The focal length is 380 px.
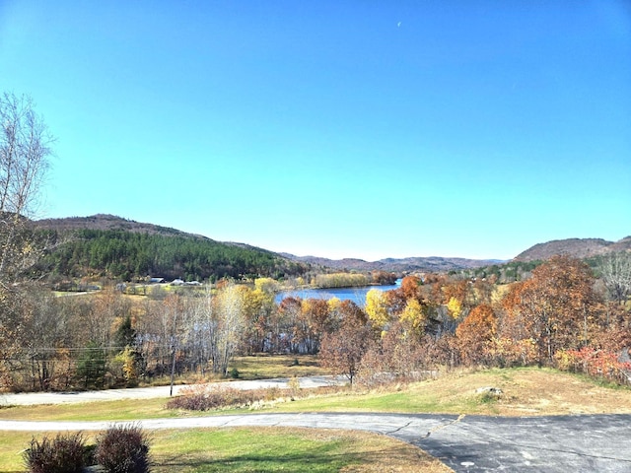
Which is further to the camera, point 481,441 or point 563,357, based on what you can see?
point 563,357

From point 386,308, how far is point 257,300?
78.5ft

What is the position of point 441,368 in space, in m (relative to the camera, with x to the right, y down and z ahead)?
(9.02, 9.45, 27.56)

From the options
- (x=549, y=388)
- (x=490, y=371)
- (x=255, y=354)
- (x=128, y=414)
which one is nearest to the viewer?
(x=549, y=388)

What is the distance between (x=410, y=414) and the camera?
14578mm

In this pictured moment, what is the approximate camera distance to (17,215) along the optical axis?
11273mm

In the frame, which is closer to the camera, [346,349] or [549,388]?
[549,388]

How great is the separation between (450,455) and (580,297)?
23910mm

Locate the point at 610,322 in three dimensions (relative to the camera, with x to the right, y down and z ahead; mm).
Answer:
(22874, 6683, 29750)

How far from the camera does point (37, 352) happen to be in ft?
124

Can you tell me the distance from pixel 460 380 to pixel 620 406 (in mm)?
6496

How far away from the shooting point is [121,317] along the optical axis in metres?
51.0

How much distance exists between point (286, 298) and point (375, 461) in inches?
2738

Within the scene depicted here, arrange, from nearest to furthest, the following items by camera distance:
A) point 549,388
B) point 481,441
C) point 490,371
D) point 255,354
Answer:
1. point 481,441
2. point 549,388
3. point 490,371
4. point 255,354

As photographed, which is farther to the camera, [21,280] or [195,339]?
[195,339]

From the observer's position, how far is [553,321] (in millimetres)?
27891

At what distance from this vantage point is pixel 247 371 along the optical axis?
50.8 m

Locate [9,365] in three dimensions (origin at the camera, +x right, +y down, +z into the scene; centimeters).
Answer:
(-1447, 608, 1816)

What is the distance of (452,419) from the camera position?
13.4 metres

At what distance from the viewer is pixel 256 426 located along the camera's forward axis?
14.4m

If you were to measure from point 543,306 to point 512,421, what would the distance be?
61.6ft

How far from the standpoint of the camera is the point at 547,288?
2830 centimetres

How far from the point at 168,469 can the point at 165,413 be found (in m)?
16.9
